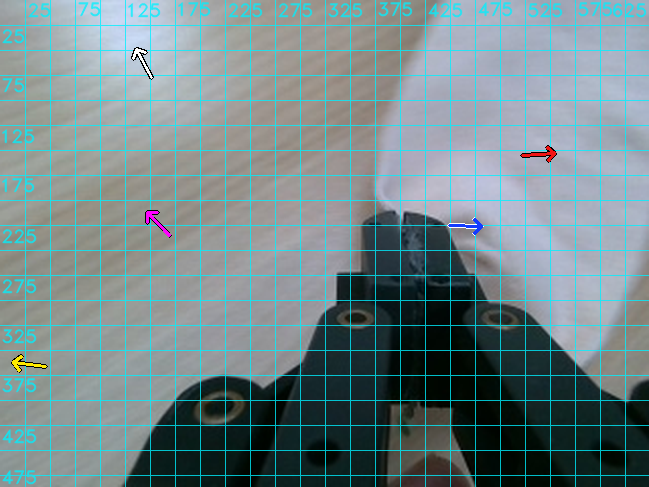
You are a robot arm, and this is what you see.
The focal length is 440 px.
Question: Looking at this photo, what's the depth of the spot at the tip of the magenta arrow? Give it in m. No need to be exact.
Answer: 0.13 m

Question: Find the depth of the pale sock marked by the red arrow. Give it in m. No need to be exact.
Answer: 0.13 m

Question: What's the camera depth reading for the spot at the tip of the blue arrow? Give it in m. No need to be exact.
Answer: 0.11 m

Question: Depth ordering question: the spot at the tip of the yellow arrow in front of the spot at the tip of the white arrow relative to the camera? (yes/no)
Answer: Yes

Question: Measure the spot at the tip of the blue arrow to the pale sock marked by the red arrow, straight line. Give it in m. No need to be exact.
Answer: 0.04 m

